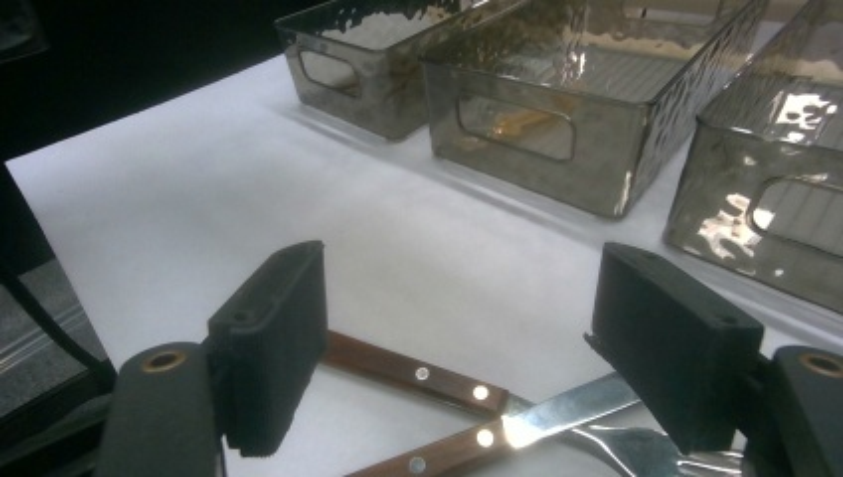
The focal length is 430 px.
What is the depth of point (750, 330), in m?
0.065
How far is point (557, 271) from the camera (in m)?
0.238
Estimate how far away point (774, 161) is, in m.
0.177
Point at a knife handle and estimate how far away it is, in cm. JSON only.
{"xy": [352, 354], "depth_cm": 20.3}
